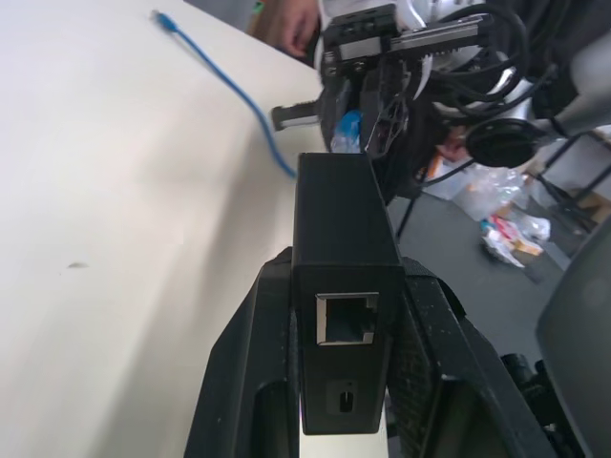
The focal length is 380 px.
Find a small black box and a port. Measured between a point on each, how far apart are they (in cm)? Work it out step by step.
Small black box: pixel (348, 277), depth: about 6.7 cm
Port: pixel (347, 317), depth: about 7.3 cm
Offset across the image: about 0.8 cm
Depth offset = 7.3 - 6.7 = 0.6 cm
Distance = sqrt(offset across the image^2 + depth offset^2) = sqrt(0.8^2 + 0.6^2) = 1.0 cm
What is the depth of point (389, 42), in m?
0.19
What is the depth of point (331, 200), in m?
0.08
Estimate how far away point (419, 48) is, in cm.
18.8
